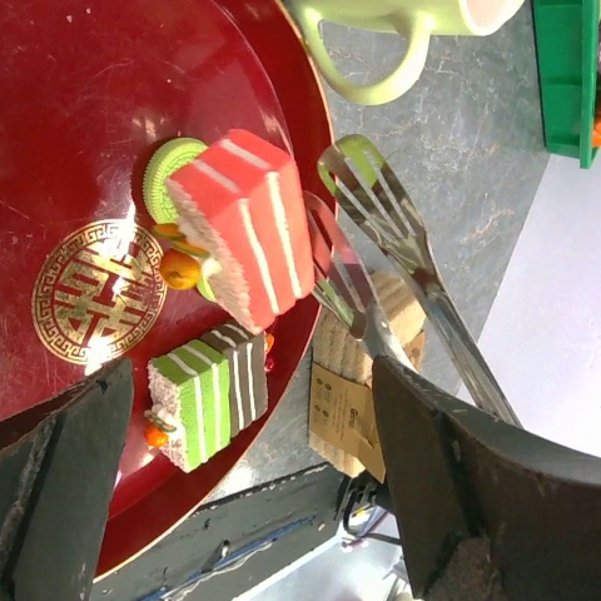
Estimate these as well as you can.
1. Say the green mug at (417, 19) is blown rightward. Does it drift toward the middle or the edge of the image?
The edge
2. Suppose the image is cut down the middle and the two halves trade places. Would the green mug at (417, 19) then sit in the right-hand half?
No
